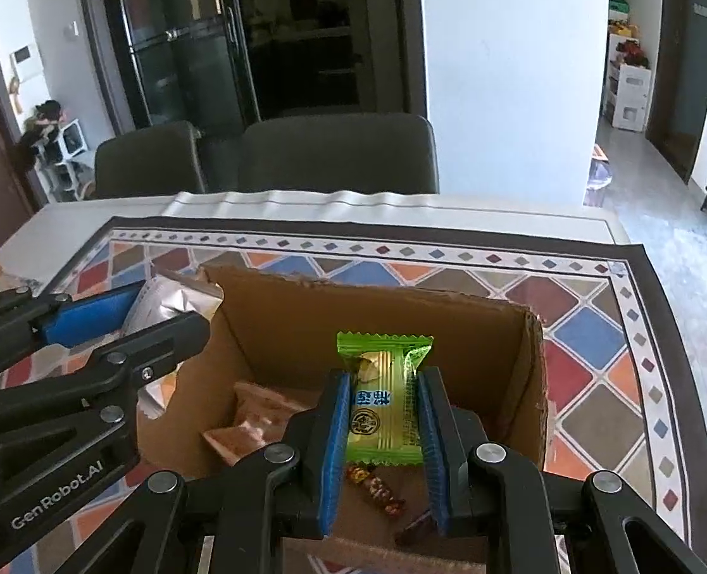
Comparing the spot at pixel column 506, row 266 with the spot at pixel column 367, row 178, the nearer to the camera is the spot at pixel column 506, row 266.
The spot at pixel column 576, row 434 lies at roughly 0.283 m from the camera.
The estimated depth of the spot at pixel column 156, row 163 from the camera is 0.838 m.
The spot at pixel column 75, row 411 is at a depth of 0.090 m.
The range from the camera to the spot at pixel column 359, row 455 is 0.107 m.
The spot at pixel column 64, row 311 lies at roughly 0.131 m from the camera.
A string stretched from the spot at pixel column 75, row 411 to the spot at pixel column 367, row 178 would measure 0.610 m.
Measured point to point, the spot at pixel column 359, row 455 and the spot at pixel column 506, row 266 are 0.404 m apart.
